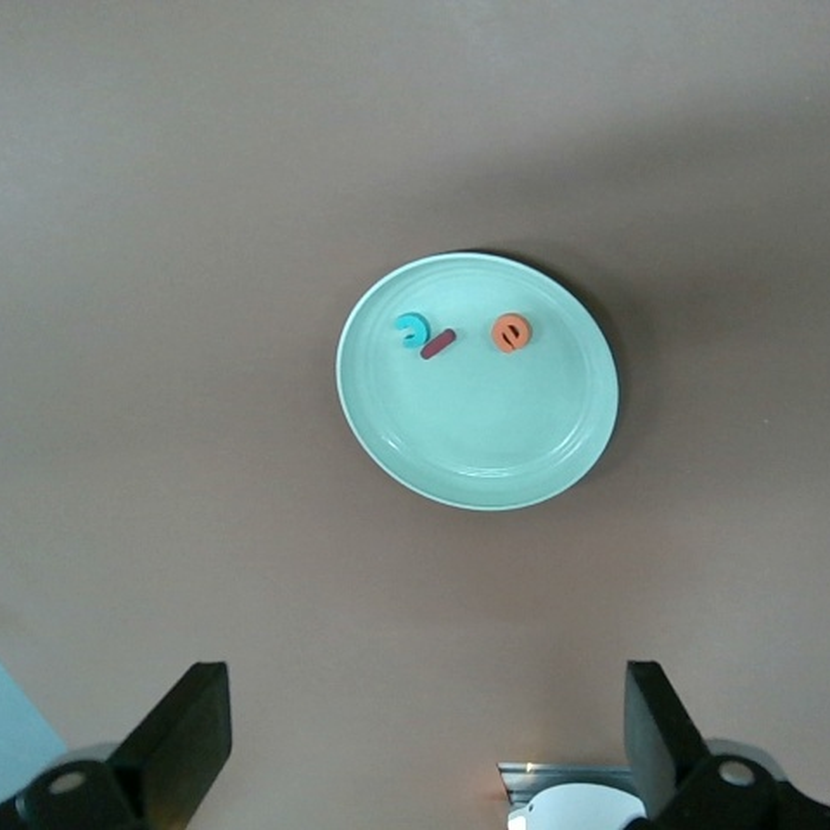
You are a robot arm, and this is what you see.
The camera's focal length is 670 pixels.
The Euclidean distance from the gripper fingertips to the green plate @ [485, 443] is 34.6cm.
